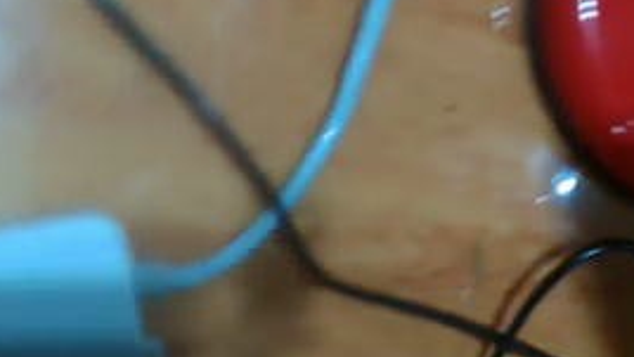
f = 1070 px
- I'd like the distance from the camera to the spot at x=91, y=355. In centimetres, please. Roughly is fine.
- 28cm
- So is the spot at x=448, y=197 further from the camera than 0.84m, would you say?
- no
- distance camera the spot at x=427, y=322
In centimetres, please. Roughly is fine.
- 36cm
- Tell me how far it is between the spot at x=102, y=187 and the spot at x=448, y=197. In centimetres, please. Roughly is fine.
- 11cm
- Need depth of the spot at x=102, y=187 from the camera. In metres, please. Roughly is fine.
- 0.32m
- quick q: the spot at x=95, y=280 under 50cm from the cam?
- yes
